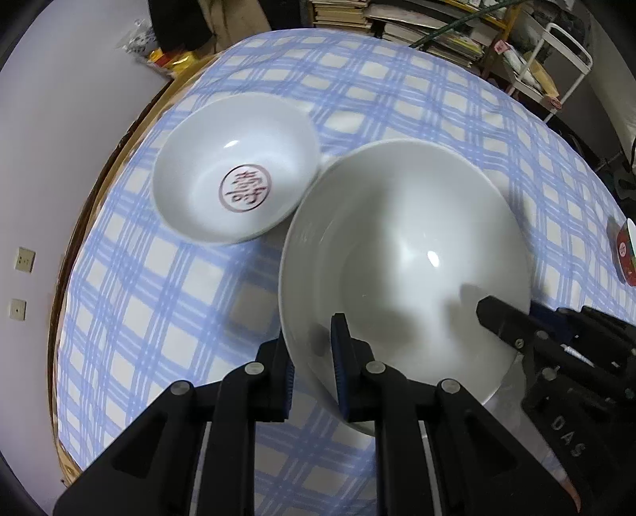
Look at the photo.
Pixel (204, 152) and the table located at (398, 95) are 8 in apart.
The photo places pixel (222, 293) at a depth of 7 in.
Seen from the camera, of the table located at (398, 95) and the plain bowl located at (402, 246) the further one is the table.
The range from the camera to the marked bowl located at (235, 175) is 7 in.
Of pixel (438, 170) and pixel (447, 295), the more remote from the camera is pixel (447, 295).
